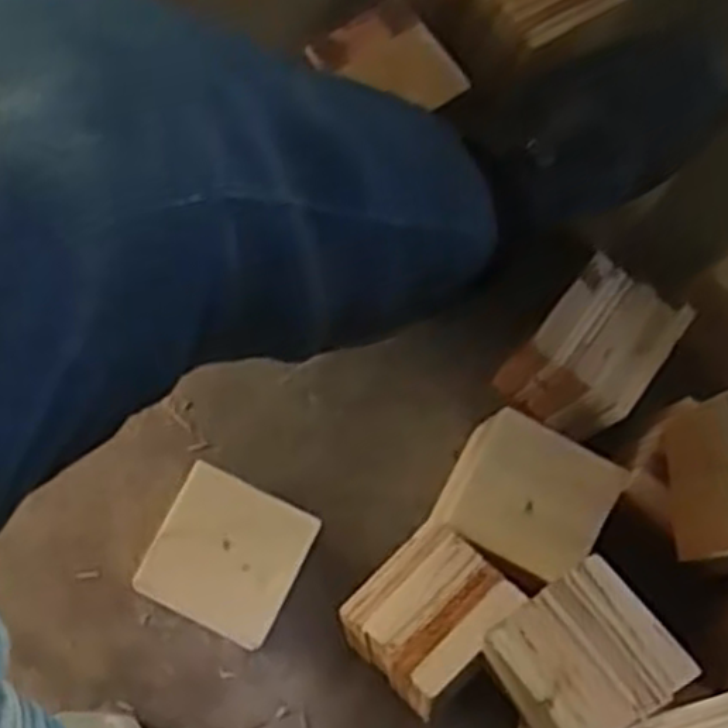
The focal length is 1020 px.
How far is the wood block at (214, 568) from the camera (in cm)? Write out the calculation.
Edges: (257, 488), (189, 621)
True span ≈ 10.4 cm
Span in the image = √((257 − 189)² + (621 − 488)²) = 149 px
Distance = focal length × true span ÷ span in the image = 1020 × 10.4 ÷ 149 = 71.2 cm
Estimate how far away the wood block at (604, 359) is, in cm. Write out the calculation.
Edges: (644, 283), (546, 427)
True span ≈ 13.1 cm
Span in the image = √((644 − 546)² + (427 − 283)²) = 174 px
Distance = focal length × true span ÷ span in the image = 1020 × 13.1 ÷ 174 = 76.8 cm
